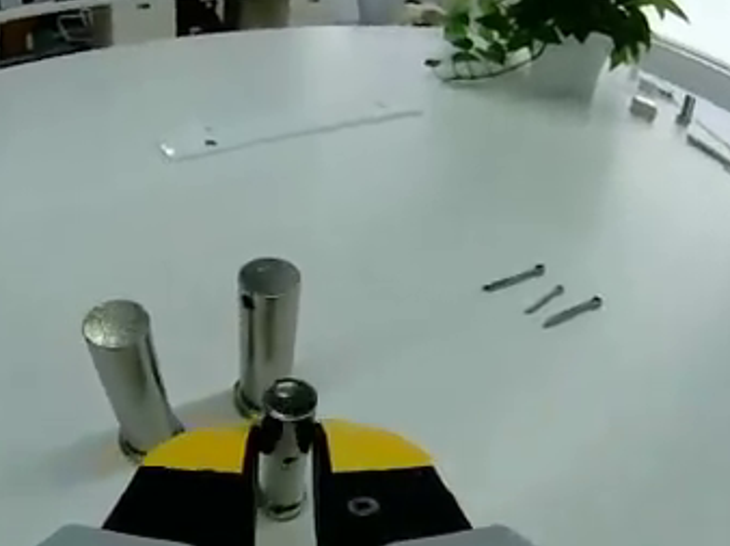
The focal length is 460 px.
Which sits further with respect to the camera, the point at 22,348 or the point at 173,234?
the point at 173,234

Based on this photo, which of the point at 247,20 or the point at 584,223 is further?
the point at 247,20

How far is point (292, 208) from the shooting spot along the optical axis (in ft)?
0.971

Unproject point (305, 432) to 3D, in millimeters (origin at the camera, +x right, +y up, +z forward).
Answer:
(-14, -41, 113)

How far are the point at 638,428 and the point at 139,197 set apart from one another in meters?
0.329

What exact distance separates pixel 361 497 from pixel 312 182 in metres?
0.278

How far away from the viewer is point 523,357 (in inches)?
8.52

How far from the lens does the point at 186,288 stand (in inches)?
8.68

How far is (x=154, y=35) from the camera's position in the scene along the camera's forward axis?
227.5cm

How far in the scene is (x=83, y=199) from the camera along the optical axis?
10.67 inches

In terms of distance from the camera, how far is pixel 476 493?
0.156 m

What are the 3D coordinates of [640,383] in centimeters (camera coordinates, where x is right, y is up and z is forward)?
(14.9, -6.1, 20.8)

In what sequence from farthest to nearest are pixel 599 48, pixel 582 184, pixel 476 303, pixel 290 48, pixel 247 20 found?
pixel 247 20
pixel 290 48
pixel 599 48
pixel 582 184
pixel 476 303

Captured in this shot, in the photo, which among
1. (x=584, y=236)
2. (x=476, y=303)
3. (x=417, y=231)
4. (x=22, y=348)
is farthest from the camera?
(x=584, y=236)

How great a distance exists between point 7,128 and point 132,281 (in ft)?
1.078

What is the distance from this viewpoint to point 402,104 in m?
0.521

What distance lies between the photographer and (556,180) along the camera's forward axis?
399 millimetres

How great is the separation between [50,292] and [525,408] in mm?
239

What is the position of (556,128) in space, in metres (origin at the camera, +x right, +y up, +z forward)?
(0.258, 0.179, 0.545)

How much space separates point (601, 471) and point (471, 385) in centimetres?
7.4

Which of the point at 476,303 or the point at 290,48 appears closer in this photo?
the point at 476,303

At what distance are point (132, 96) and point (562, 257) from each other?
0.481 meters

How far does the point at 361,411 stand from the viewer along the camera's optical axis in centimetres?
18.0
